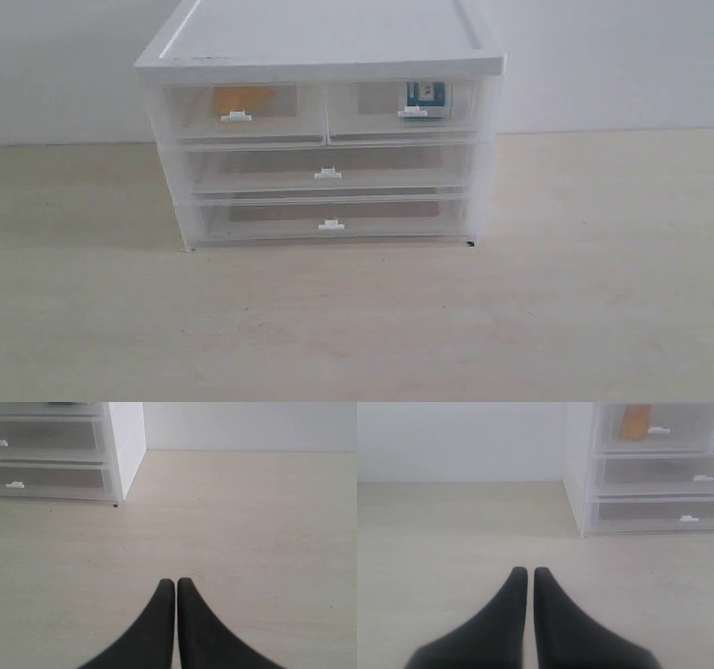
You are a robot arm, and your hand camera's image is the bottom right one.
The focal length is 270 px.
**Question:** Which is at a greater distance from the camera, the point at x=427, y=540 or the point at x=412, y=438? Answer in a sentence.
**Answer:** Of the two, the point at x=427, y=540 and the point at x=412, y=438, the farther is the point at x=412, y=438.

**Question:** Give me the direct distance from the point at x=412, y=438 to the yellow sponge located at x=634, y=422. Answer in a sentence.
**Answer:** Between the point at x=412, y=438 and the yellow sponge located at x=634, y=422, the distance is 48.6 cm.

**Question:** what depth is the yellow sponge located at x=634, y=422 at
Answer in a sentence.
**Answer:** The yellow sponge located at x=634, y=422 appears at a camera distance of 39.4 cm.

**Question:** Looking at this photo, would you say the point at x=486, y=453 is nearer to the camera than the point at x=410, y=570?
**Answer:** No.

**Question:** Length of the straight line joining the point at x=373, y=598 and the point at x=486, y=453? Answer in a sentence.
**Answer:** The distance from the point at x=373, y=598 to the point at x=486, y=453 is 40.3 cm.

